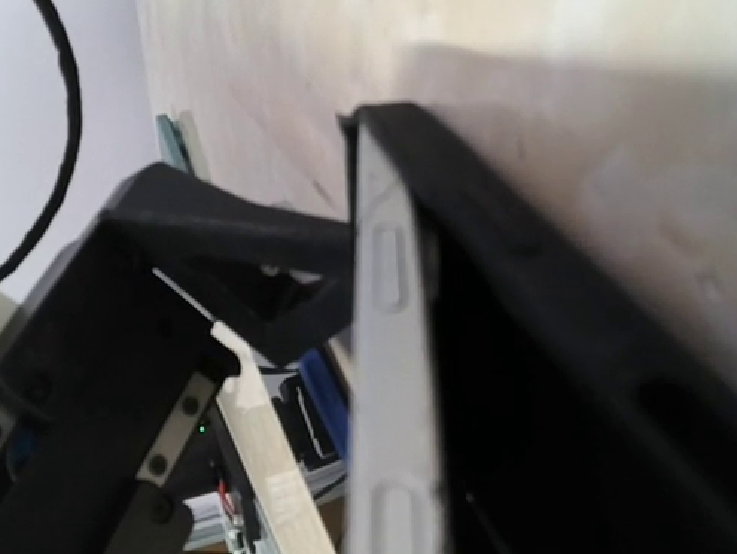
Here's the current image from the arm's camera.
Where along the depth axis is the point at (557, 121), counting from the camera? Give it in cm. ~9.6cm.
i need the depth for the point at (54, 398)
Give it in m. ~0.173m.
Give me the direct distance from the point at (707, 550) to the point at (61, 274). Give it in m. ~0.159m.
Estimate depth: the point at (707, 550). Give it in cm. ~5.9cm.
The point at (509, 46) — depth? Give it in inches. ~4.0in.
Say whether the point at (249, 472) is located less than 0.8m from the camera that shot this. Yes.
